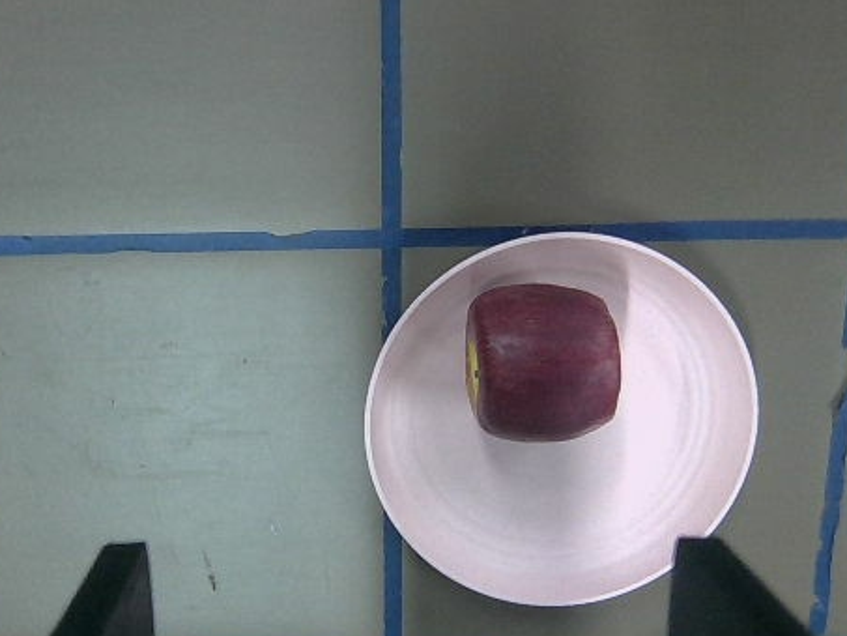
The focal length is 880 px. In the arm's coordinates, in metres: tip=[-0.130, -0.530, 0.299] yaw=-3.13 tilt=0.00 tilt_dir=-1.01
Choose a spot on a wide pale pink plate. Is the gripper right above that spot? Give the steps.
Wide pale pink plate: pixel (574, 522)
Spot straight below the gripper: (382, 307)
Gap right in the picture ≈ 0.105 m
Gap up in the picture ≈ -0.121 m
Picture right, in the arm's axes = (cos(yaw), sin(yaw)) = (cos(-3.13), sin(-3.13)) = (-1.000, -0.012)
Picture up, in the arm's axes = (-sin(yaw), cos(yaw)) = (0.012, -1.000)
Move = gap right · picture right + gap up · picture up = 0.105 · (-1.000, -0.012) + (-0.121) · (0.012, -1.000) = (-0.106, 0.120) m
Goal = tip + move = (-0.130, -0.530) + (-0.106, 0.120) = (-0.236, -0.410) m
Distance to move = √((-0.106)² + 0.120²) = 0.160 m
Lined up (within 0.02 m)? 0.160 ≥ 0.02, so no
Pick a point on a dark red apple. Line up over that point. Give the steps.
Dark red apple: pixel (545, 356)
Spot straight below the gripper: (382, 307)
Gap right in the picture ≈ 0.070 m
Gap up in the picture ≈ -0.011 m
Picture right, in the arm's axes = (cos(yaw), sin(yaw)) = (cos(-3.13), sin(-3.13)) = (-1.000, -0.012)
Picture up, in the arm's axes = (-sin(yaw), cos(yaw)) = (0.012, -1.000)
Move = gap right · picture right + gap up · picture up = 0.070 · (-1.000, -0.012) + (-0.011) · (0.012, -1.000) = (-0.070, 0.010) m
Goal = tip + move = (-0.130, -0.530) + (-0.070, 0.010) = (-0.200, -0.520) m
Distance to move = √((-0.070)² + 0.010²) = 0.071 m
Lined up before the move (within 0.02 m)? 0.071 ≥ 0.02, so no
